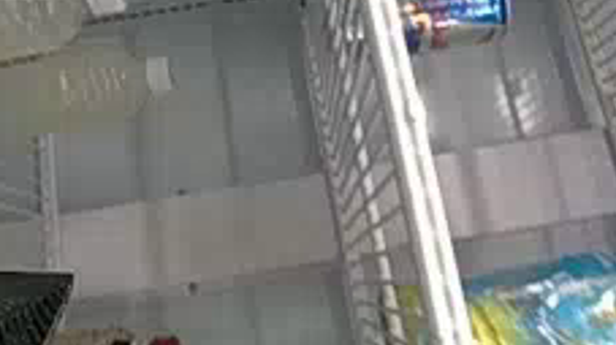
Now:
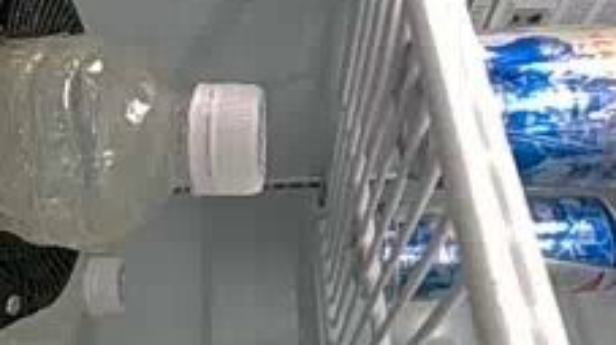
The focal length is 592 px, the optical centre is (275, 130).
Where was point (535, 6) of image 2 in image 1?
out of view
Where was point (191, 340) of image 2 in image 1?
[217, 115]
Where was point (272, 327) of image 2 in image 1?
[275, 99]
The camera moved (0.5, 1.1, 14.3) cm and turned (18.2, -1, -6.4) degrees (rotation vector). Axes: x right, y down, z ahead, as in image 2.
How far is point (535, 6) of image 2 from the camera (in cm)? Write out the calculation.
In image 1: out of view, so can't triangulate
Depth ≈ 32.3 cm
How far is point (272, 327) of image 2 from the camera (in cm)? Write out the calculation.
In image 1: (275, 99)
Lens distortion: small
With the camera's turn undone = (275, 99) rotated by (-18.2, 1, 6.4) degrees = (278, 291)
Parallax in y = 291 - 327 = -36 px
Pixels from centre = 291 - 130 = 161 px
Depth = (focal length · move down - pixels from centre · move ahead) / parallax = (592 · 1.1 - 161 · 14.3) / (-36) = (651.2 - 2302.3) / (-36) = -1651.1 / (-36) = 45.9 cm
